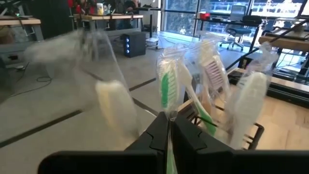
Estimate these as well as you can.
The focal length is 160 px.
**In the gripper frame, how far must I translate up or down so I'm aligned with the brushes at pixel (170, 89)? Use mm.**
Nudge it 23 mm up.

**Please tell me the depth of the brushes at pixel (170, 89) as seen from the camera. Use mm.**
Roughly 93 mm from the viewpoint.

